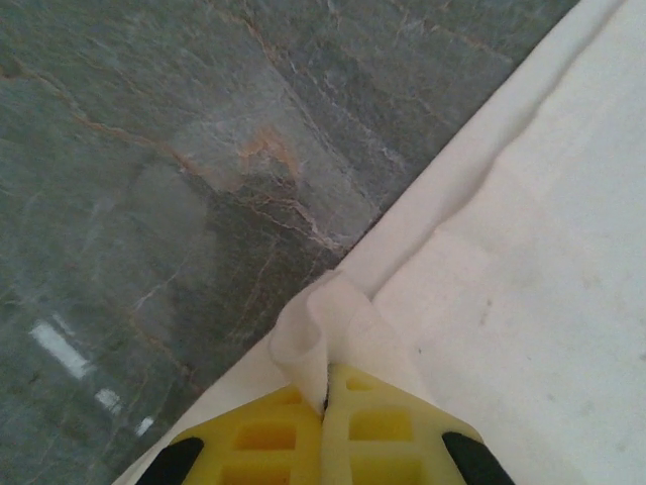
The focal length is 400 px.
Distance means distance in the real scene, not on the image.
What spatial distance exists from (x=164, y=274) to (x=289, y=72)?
6.8cm

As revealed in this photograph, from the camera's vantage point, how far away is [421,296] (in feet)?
0.408

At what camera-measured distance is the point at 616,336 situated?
0.445ft

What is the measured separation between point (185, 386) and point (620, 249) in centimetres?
14.8

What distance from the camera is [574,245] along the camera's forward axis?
13.1 centimetres

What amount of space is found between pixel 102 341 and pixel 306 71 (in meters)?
0.097

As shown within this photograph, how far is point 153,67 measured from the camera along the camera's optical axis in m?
0.109

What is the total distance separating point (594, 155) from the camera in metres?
0.129

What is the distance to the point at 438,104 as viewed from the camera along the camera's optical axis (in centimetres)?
12.1

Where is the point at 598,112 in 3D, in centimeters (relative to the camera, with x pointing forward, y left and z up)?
(12.8, -9.1, 4.3)

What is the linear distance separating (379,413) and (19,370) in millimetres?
103

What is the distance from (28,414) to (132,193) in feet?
0.226

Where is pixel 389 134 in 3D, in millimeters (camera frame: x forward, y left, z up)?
(119, -21, 33)

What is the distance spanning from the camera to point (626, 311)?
0.136 meters

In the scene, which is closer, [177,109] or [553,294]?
[177,109]

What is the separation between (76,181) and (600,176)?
6.35 inches

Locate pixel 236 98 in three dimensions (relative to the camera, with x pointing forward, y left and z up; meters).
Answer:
(0.112, 0.023, 0.041)

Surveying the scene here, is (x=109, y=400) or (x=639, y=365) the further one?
(x=639, y=365)

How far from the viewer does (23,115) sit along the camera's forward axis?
10.5 cm

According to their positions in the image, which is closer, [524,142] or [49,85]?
[49,85]

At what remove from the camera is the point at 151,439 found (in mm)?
116
